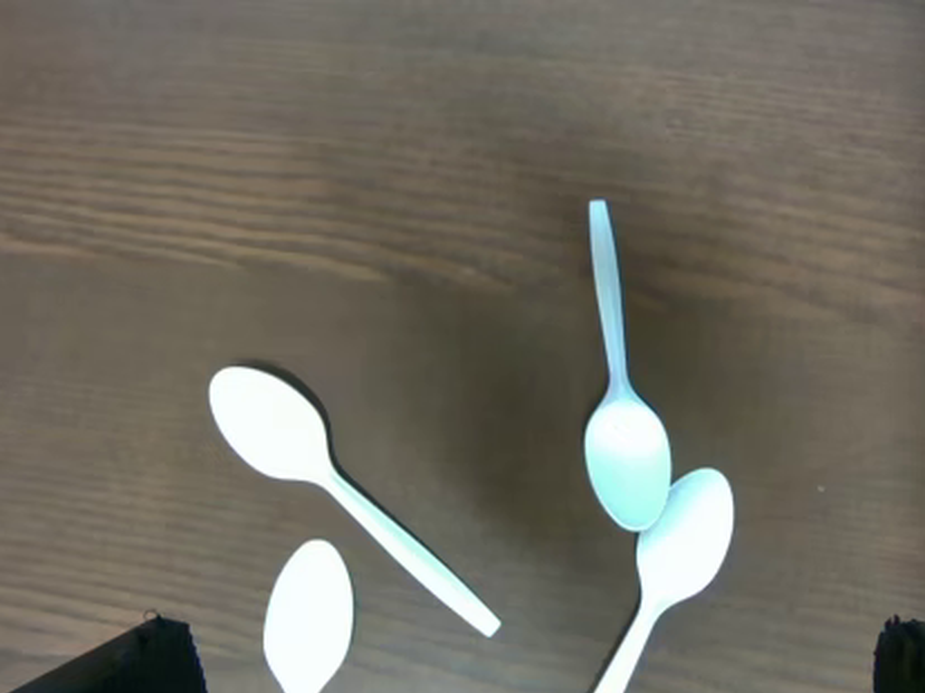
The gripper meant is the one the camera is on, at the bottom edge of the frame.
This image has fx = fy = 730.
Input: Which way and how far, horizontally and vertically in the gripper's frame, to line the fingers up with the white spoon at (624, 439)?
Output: 42 mm to the right, then 82 mm down
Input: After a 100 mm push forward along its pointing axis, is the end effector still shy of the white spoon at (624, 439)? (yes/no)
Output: Yes
